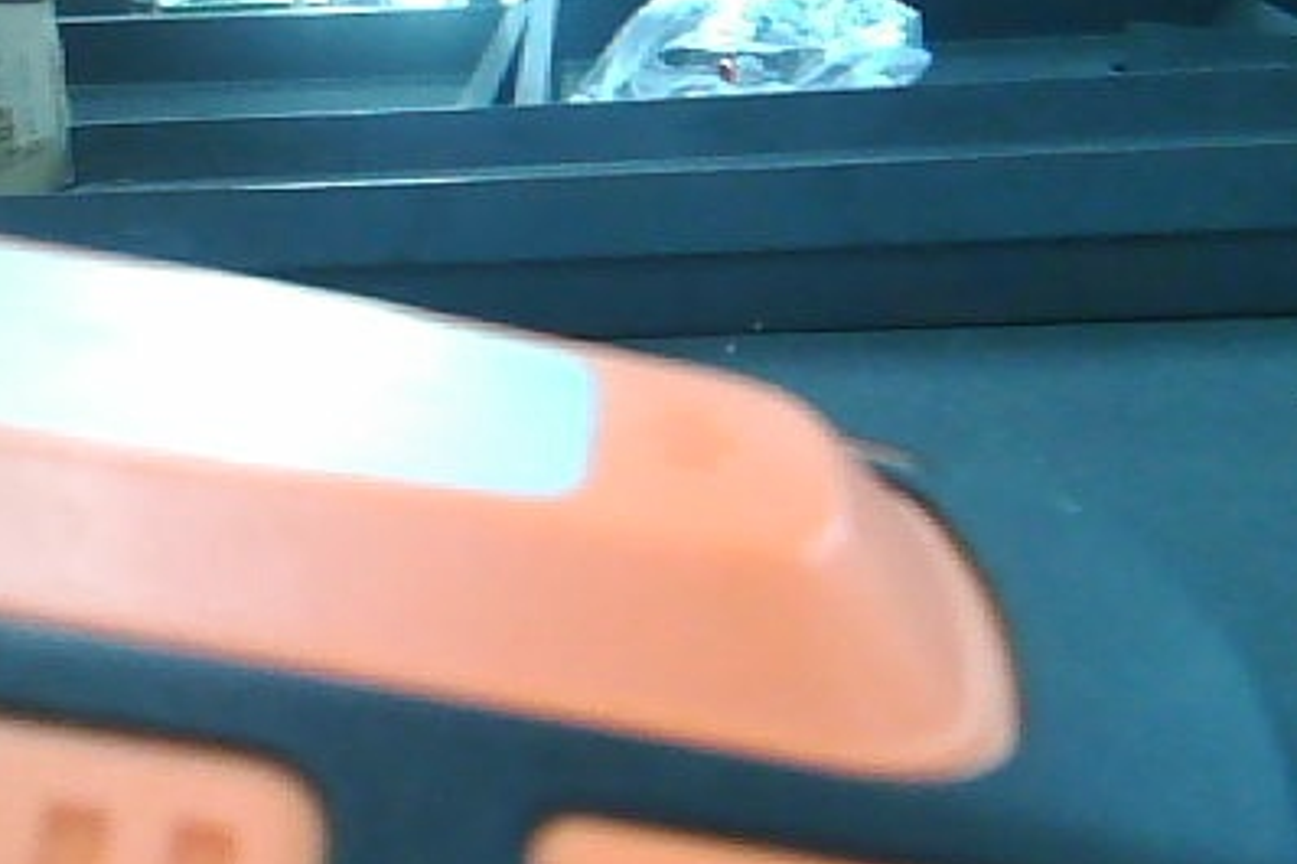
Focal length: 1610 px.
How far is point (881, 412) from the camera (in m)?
0.672
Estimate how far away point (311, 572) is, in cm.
6.8
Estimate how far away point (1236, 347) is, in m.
0.710
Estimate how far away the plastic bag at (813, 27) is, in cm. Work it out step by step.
Physical size ≈ 26.9 cm
Edges: (617, 37), (920, 22)
Size in the image = √((920 − 617)² + (37 − 22)²) = 303 px
Distance = focal length × physical size ÷ size in the image = 1610 × 26.9 ÷ 303 = 142.9 cm
